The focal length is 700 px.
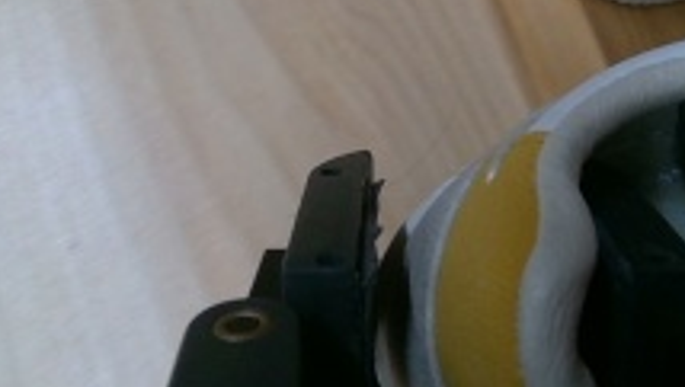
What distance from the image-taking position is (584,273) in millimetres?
73

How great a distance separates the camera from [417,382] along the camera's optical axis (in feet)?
0.267

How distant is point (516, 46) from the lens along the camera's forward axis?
181mm

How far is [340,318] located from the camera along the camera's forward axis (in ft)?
0.253

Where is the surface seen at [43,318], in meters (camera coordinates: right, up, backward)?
(-0.067, -0.028, -0.165)

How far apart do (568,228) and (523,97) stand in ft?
0.367

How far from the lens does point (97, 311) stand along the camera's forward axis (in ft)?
0.542

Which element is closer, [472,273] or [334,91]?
[472,273]

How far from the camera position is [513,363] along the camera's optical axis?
0.071 m

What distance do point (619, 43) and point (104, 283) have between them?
5.71 inches

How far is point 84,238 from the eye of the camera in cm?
16.9

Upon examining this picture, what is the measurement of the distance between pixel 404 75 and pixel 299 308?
0.372ft

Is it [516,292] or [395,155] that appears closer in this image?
[516,292]

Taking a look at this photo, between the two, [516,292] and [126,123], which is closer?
[516,292]

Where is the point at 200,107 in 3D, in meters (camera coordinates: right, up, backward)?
(-0.035, 0.022, -0.176)

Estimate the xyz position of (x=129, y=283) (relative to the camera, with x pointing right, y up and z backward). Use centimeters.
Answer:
(-4.9, -2.1, -16.7)

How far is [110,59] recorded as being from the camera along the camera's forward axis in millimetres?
178

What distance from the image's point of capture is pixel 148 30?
0.590 ft

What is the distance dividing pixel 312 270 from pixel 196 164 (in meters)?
0.103

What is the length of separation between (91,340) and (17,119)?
0.056m

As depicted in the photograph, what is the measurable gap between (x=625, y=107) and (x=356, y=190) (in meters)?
0.036
